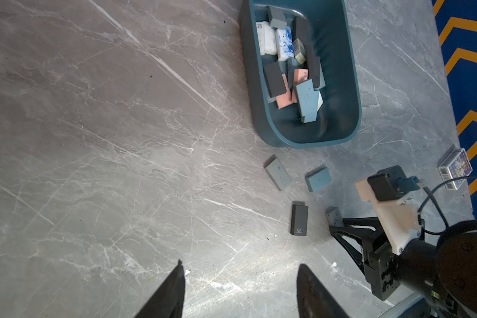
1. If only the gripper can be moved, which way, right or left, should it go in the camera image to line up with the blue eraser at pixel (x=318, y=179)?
Right
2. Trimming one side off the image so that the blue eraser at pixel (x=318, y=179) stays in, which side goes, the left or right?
Left
